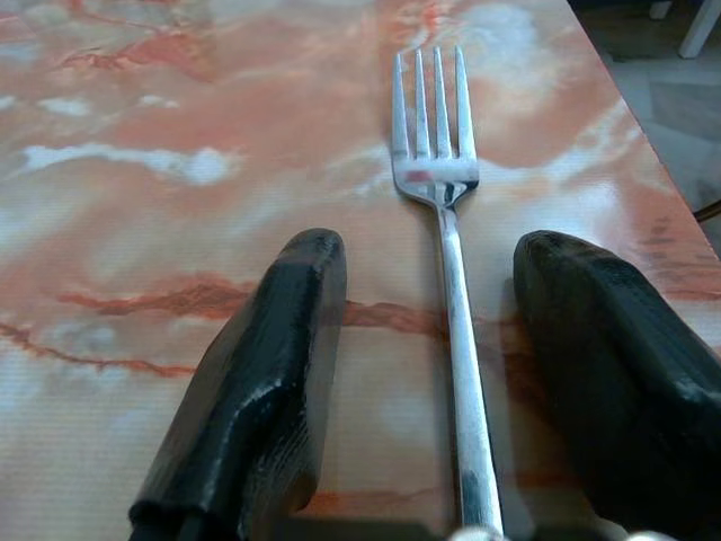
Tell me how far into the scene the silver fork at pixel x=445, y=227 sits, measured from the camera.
The image puts the silver fork at pixel x=445, y=227 at a depth of 11.1 cm.
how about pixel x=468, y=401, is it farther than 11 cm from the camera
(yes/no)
No
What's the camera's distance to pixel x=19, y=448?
The estimated depth of pixel x=19, y=448 from the camera is 8.7 cm.
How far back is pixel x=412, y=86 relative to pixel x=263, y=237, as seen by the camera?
The range offset of pixel x=412, y=86 beyond pixel x=263, y=237 is 4.2 cm.
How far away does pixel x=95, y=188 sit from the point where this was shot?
In camera coordinates, pixel x=95, y=188 has a depth of 13.8 cm.
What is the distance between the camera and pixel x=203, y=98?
The image puts pixel x=203, y=98 at a depth of 16.9 cm.
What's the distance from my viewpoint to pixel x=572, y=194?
The camera depth at pixel x=572, y=194 is 11.7 cm.
